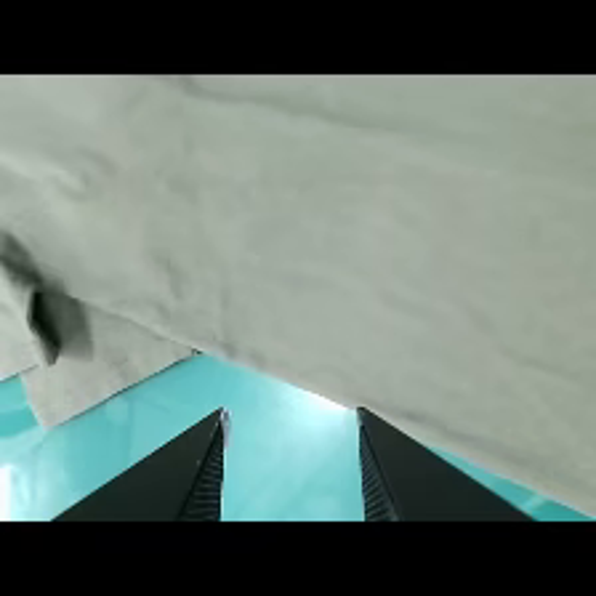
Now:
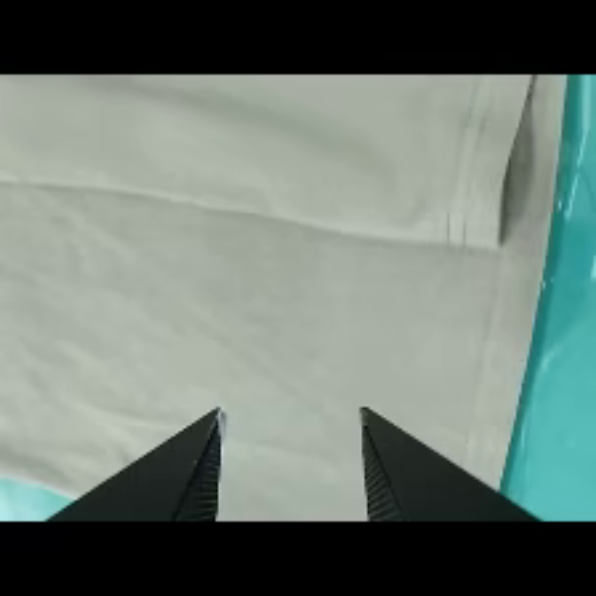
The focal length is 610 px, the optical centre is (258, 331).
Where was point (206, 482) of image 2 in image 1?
on the gripper
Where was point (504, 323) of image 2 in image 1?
out of view
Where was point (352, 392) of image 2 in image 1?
hidden
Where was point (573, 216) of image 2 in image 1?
out of view
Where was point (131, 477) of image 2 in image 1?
on the gripper
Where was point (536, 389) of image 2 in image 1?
out of view
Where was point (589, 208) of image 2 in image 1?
out of view
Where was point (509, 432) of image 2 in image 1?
out of view
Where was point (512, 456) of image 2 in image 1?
out of view
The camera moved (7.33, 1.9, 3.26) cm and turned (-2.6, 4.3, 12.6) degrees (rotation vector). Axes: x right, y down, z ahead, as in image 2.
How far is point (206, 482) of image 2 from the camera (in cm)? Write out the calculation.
Match in image 1: it moves with the camera, so can't triangulate
Depth ≈ 14.5 cm
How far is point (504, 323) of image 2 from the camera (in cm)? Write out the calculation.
Match in image 1: out of view, so can't triangulate
Depth ≈ 27.1 cm
